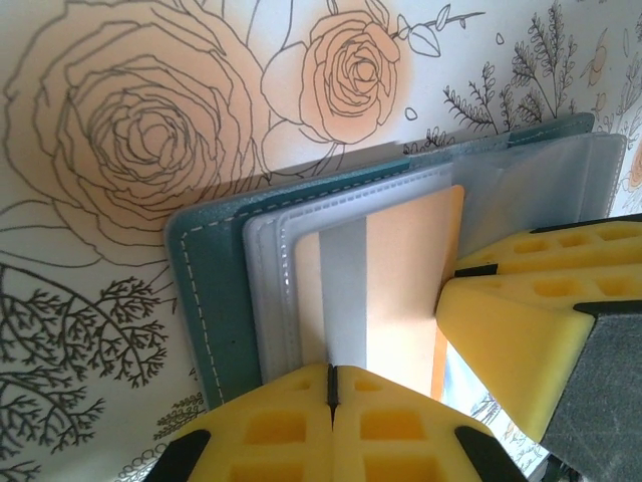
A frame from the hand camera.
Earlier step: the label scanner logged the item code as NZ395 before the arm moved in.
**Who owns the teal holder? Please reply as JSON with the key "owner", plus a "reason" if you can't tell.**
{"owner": null, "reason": "The photo doesn't show who the holder belongs to."}

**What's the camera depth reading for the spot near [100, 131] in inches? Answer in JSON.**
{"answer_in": 2.3}

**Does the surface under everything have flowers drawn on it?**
Yes, large outlined flowers.

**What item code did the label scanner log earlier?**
The scanner logged the item code NZ395.

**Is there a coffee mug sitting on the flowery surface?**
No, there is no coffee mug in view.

